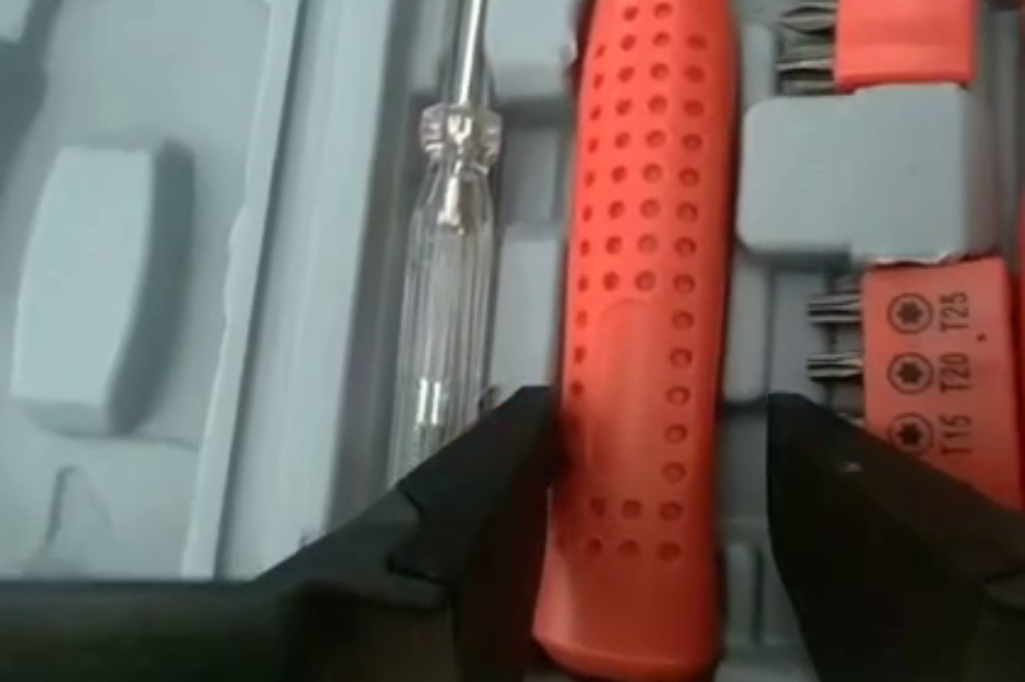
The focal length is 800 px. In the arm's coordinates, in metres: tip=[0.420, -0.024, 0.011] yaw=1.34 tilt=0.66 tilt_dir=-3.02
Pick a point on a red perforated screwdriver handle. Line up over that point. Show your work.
Red perforated screwdriver handle: pixel (629, 602)
Where the gripper would land: (669, 431)
Error right in the image ≈ -0.003 m
Error up in the image ≈ -0.021 m
Image right, in the arm's axes = (cos(yaw), sin(yaw)) = (cos(1.34), sin(1.34)) = (0.229, 0.973)
Image up, in the arm's axes = (-sin(yaw), cos(yaw)) = (-0.973, 0.229)
Move = error right · image right + error up · image up = -0.003 · (0.229, 0.973) + (-0.021) · (-0.973, 0.229) = (0.020, -0.008) m
Goal = tip + move = (0.420, -0.024) + (0.020, -0.008) = (0.440, -0.032) m
Distance to move = √(0.020² + (-0.008)²) = 0.022 m
Lined up before moving (within 0.02 m)? 0.022 ≥ 0.02, so no
